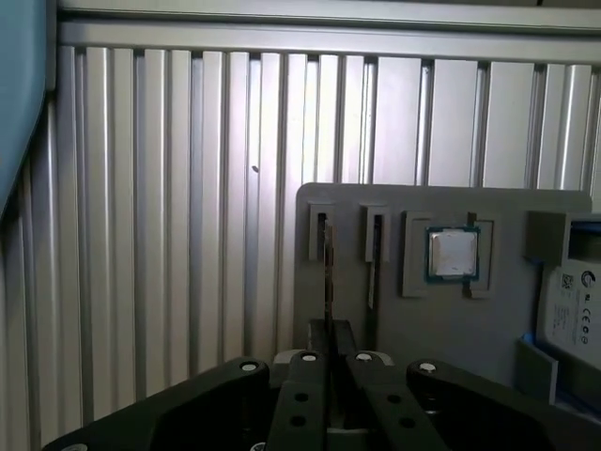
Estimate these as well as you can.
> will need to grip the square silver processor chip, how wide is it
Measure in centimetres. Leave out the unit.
3.2
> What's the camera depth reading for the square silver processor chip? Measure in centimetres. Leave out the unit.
24.5
